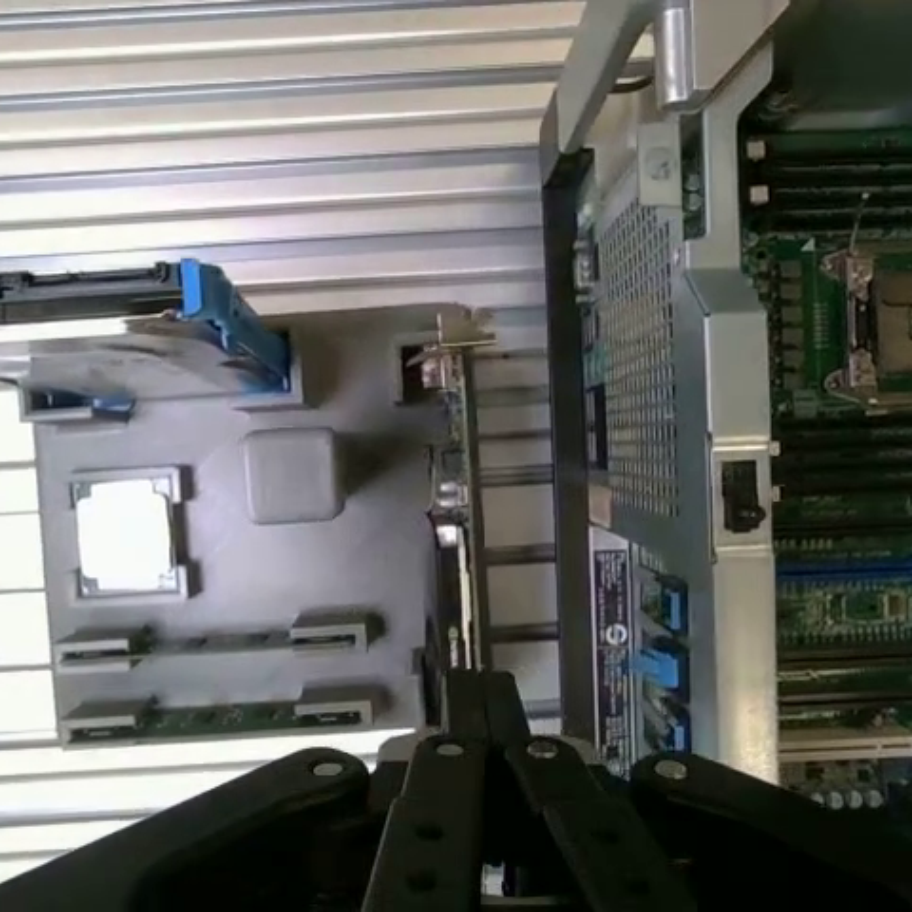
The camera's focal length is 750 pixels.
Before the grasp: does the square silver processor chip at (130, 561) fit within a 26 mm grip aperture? no
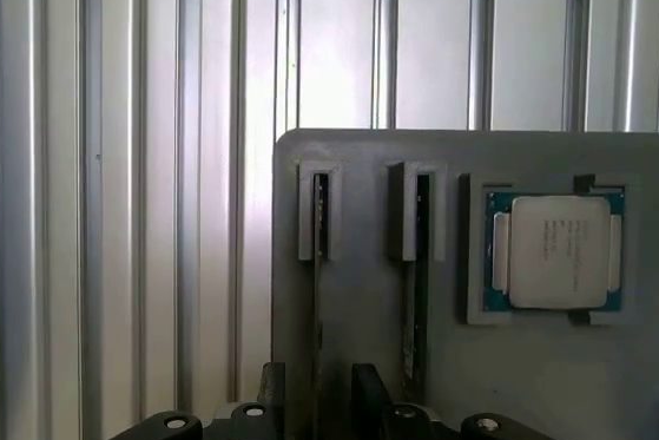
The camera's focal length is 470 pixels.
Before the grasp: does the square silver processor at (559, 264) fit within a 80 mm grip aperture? yes
